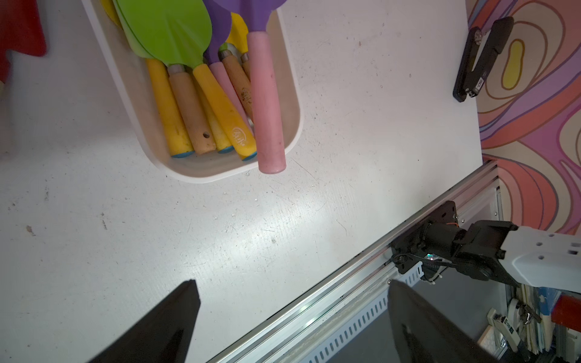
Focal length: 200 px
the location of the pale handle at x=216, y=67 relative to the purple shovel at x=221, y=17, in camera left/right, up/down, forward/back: 0.3 inches to the left, 1.7 inches down and 0.5 inches forward
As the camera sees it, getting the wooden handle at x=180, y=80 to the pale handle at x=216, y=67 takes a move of 1.3 inches to the right, 0.7 inches up and 0.5 inches forward.
